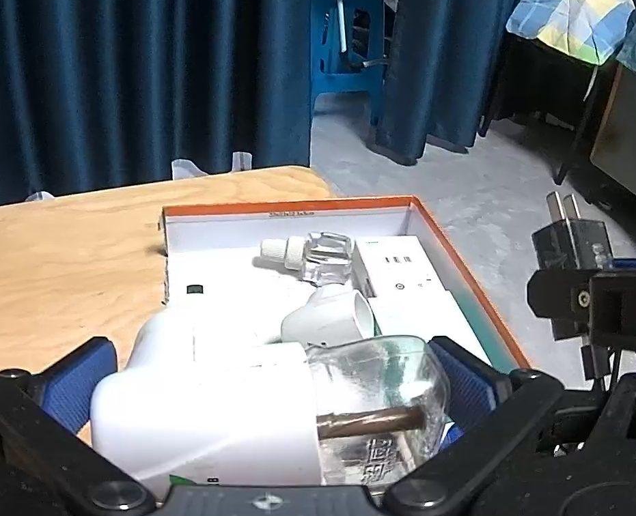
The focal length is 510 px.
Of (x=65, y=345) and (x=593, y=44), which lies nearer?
(x=65, y=345)

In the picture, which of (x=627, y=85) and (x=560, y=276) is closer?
(x=560, y=276)

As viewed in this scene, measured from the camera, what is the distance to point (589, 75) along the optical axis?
146.1 centimetres

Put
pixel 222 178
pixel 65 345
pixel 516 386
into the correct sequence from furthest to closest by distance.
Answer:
pixel 222 178, pixel 65 345, pixel 516 386

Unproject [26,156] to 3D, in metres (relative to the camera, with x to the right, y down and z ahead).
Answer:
(-0.677, -0.231, 1.032)

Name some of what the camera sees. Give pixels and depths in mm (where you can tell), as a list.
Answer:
- orange-rimmed box (462, 274): 439 mm
- charger (570, 249): 217 mm
- white carton (409, 284): 423 mm
- white cap (274, 250): 477 mm
- white plug-in vaporizer (204, 408)
- clear glass bottle (382, 388)

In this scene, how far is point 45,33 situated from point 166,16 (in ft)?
0.868

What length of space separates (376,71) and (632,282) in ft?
5.254

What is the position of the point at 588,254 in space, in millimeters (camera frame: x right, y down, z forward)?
(127, 0, 214)

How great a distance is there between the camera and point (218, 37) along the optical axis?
3.486 ft

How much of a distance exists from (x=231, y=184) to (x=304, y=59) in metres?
0.690

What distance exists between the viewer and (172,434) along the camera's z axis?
0.329 ft

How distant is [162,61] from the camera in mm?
1010

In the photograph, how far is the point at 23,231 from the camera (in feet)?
1.522

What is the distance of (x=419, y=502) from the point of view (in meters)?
0.062

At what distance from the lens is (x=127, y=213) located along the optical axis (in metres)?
0.510

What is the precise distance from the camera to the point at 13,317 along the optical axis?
372 millimetres

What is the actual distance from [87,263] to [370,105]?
154.5 centimetres
